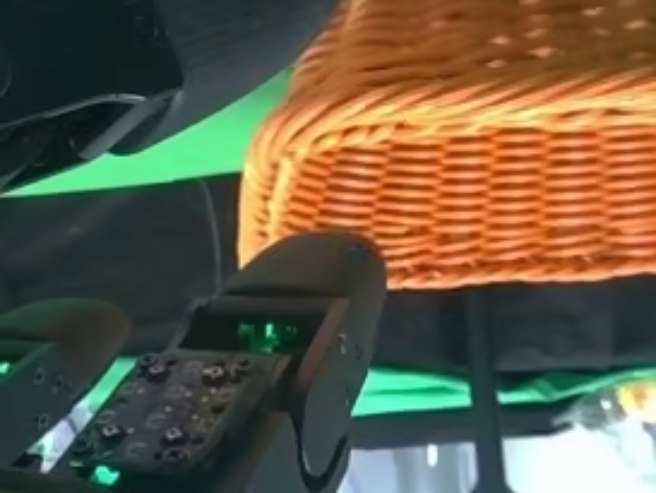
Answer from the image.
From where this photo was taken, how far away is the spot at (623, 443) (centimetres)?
102.8 centimetres
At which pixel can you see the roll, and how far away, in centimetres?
not in frame
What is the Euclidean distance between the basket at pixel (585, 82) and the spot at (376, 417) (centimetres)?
93.0 centimetres
